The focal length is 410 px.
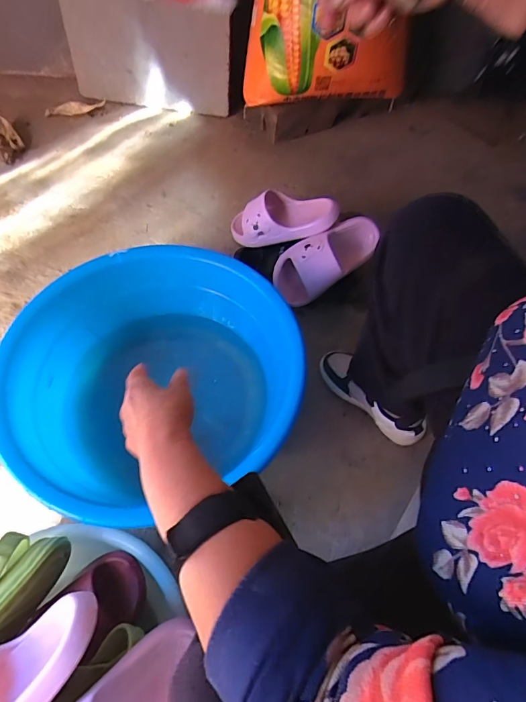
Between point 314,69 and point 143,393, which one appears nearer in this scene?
point 143,393

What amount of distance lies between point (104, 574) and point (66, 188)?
932 millimetres

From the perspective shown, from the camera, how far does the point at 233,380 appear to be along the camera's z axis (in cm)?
75.3

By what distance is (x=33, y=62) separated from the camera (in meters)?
1.24

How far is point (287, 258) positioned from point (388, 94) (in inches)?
29.81

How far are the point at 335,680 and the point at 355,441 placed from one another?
547 mm

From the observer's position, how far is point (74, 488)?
0.55 metres

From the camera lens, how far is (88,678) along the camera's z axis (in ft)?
1.60

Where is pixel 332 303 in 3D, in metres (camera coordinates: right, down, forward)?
(0.148, -0.103, 0.871)

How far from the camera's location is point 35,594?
0.51m

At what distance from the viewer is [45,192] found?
1.04 metres

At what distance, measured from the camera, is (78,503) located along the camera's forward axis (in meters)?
0.51

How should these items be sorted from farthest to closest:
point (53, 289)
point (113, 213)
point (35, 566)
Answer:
1. point (113, 213)
2. point (53, 289)
3. point (35, 566)

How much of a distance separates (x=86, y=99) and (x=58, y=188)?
35.4cm

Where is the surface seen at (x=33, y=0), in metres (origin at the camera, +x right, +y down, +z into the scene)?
(-0.600, -0.918, 1.067)

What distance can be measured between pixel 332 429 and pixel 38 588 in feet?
1.62

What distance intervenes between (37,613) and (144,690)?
16.0cm

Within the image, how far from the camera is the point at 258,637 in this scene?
0.22 meters

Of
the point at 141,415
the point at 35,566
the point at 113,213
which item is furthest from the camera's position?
the point at 113,213

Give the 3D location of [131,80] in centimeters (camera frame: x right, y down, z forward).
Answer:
(-37.9, -78.0, 117.7)

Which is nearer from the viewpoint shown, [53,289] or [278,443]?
[278,443]

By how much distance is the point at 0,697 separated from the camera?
0.46 meters
